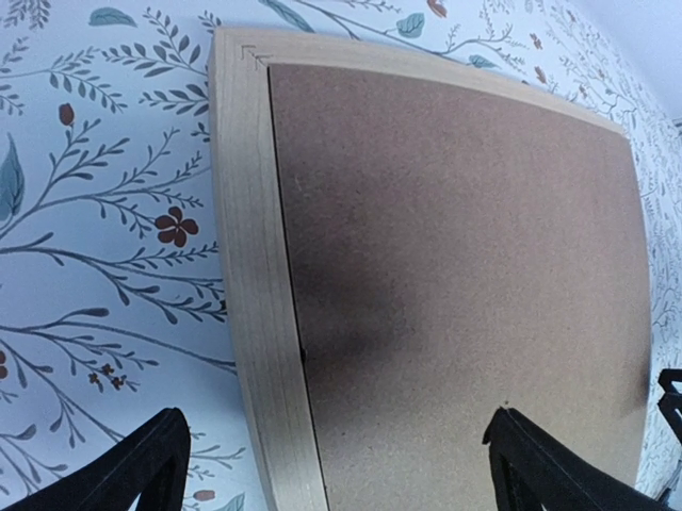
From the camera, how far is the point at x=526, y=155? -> Around 7.1 inches.
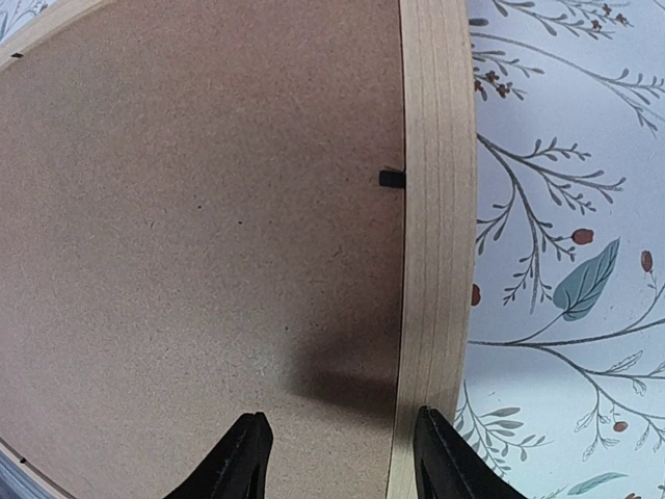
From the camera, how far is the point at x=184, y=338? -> Around 4.6 inches.
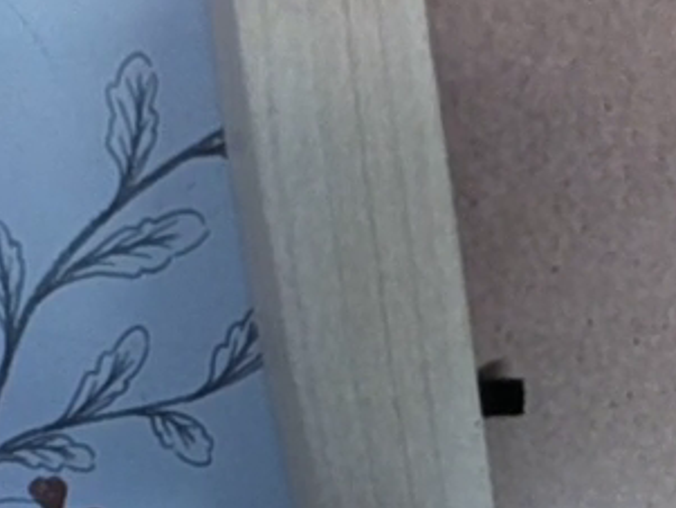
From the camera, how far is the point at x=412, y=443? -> Around 2.9 inches.
